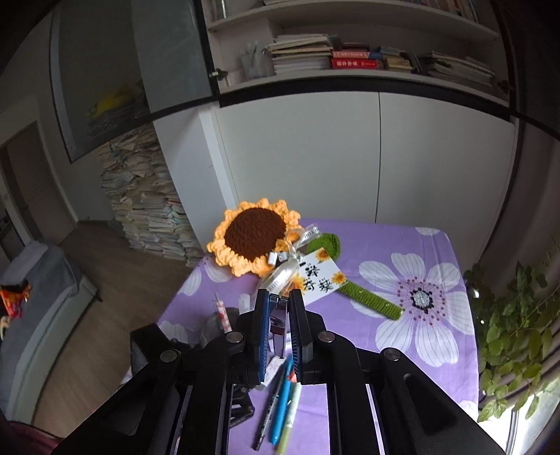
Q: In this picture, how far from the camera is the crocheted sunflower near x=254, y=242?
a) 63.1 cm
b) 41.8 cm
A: b)
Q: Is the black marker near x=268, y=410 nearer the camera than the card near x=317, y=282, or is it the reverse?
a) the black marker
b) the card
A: a)
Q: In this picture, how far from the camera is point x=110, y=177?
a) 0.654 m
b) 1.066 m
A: b)
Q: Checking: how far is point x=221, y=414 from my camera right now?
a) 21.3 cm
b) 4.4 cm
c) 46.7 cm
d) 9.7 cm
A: b)
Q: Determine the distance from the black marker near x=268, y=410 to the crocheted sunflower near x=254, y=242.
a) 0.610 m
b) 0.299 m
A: b)
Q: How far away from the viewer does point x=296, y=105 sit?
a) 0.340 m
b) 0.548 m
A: b)
